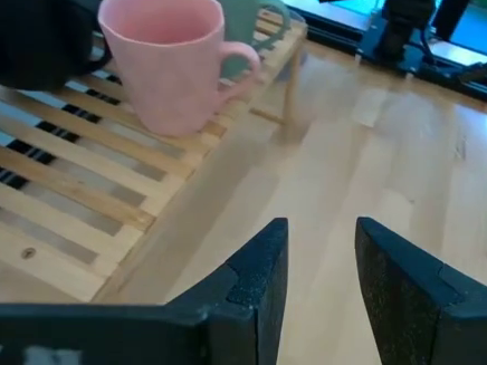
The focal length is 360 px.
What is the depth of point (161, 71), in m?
0.257
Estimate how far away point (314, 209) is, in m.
0.497
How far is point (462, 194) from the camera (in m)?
0.548
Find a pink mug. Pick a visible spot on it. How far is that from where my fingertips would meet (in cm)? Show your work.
Where the fingertips would meet: pixel (320, 230), depth ≈ 11.0 cm
Pink mug: pixel (168, 58), depth ≈ 24.8 cm
Ahead = object depth − fingertip depth = 24.8 − 11.0 = 13.8 cm
Right of the fingertips ≈ -9.2 cm
Down from the fingertips ≈ -9.4 cm
Distance = √(ahead² + right² + down²) = √(13.8² + (-9.2)² + (-9.4)²) = 19.1 cm
